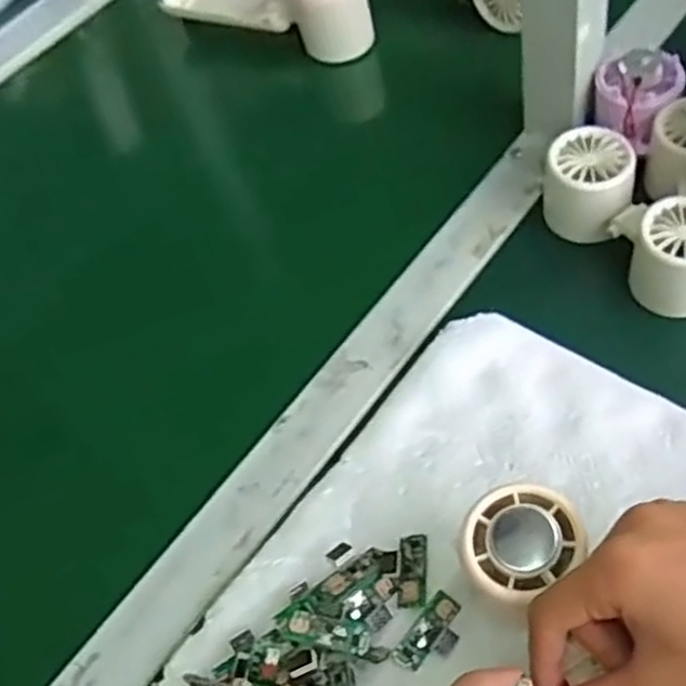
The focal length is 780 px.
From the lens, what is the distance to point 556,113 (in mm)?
527

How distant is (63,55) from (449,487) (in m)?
0.621

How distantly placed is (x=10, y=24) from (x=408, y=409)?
0.516 meters

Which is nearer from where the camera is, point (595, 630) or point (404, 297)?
point (595, 630)

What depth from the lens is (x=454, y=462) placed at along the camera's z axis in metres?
0.418

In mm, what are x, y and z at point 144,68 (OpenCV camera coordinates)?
(-179, -252, 850)

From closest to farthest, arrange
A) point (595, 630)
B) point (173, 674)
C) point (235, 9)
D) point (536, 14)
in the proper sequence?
point (595, 630) < point (173, 674) < point (536, 14) < point (235, 9)

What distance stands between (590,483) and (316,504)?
0.146 m

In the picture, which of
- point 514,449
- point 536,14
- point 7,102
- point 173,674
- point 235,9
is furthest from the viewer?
point 7,102

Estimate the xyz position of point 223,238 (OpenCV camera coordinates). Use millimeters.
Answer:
(-128, -111, 964)

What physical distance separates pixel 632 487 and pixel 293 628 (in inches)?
7.22

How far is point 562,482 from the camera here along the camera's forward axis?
391mm

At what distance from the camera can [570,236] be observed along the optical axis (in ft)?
1.637

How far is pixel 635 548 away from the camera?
0.269m

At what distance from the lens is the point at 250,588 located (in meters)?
0.394

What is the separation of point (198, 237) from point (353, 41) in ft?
1.217

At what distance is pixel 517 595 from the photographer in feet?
1.013

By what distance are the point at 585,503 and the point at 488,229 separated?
0.209 m

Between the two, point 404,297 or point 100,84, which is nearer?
point 404,297

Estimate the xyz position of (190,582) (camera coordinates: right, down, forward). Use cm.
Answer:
(-7.8, 12.7, 41.7)

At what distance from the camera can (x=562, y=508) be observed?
326 millimetres

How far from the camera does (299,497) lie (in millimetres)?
430

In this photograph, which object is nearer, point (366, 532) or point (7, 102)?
point (366, 532)
